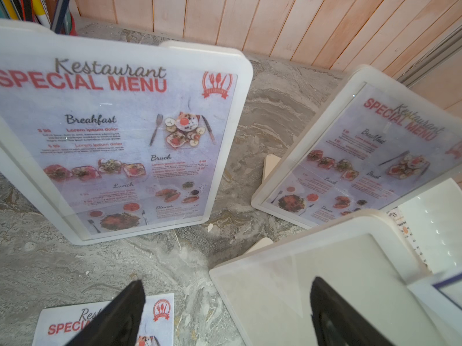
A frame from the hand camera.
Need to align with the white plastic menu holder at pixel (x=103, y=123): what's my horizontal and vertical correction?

8.0 centimetres left / 6.0 centimetres up.

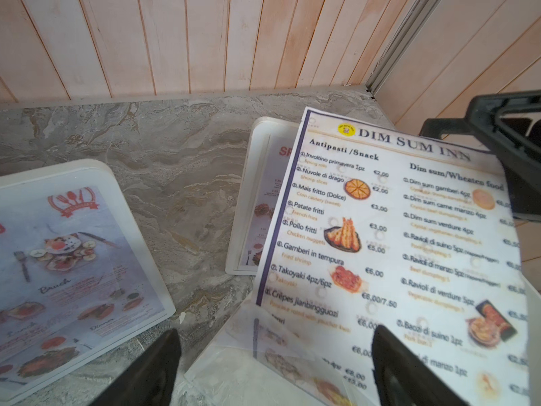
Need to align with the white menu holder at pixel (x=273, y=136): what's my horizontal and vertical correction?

0.2 centimetres left / 5.2 centimetres up.

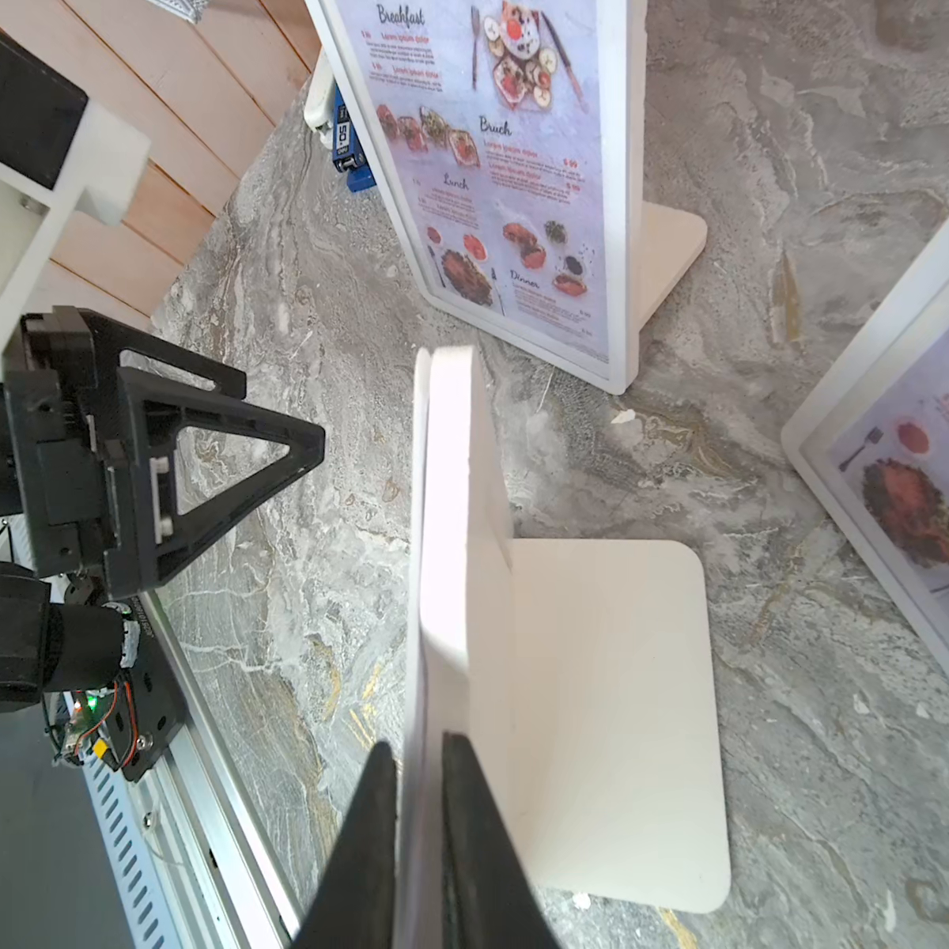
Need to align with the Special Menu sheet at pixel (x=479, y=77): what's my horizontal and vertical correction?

1.9 centimetres right / 12.3 centimetres up.

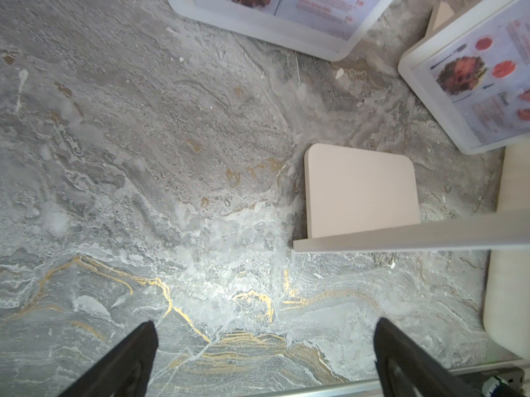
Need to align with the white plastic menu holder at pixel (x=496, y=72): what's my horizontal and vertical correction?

22.8 centimetres right / 9.7 centimetres up.

